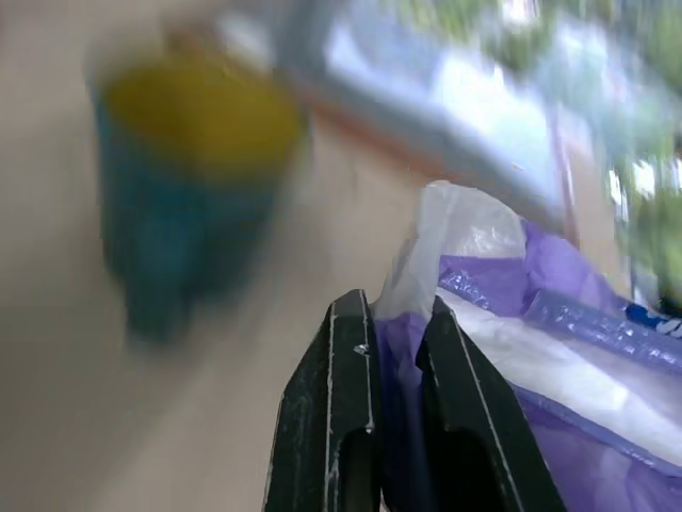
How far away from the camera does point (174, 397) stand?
161mm

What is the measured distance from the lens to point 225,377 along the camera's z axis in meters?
0.17

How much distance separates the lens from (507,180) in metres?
0.34

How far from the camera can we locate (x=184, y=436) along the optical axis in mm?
155

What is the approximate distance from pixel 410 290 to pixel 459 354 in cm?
1.7

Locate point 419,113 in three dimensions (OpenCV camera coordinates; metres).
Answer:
(0.067, -0.114, 0.336)

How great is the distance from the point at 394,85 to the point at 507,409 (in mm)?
322

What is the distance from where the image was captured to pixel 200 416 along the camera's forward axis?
0.16 metres

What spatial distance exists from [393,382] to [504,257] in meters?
0.07

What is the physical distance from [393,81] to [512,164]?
123 millimetres

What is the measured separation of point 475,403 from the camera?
62mm

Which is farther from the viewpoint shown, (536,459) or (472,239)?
(472,239)

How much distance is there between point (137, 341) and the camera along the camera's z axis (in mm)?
167

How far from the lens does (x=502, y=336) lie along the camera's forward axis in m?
0.12

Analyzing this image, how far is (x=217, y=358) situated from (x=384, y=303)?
0.370 ft

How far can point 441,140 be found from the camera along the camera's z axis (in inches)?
13.08

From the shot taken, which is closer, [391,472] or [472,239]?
[391,472]

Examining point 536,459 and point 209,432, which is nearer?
point 536,459

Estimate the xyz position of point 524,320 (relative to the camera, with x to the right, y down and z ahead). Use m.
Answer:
(0.054, 0.018, 0.119)

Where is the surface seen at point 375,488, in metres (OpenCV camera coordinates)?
(0.006, 0.032, 0.058)
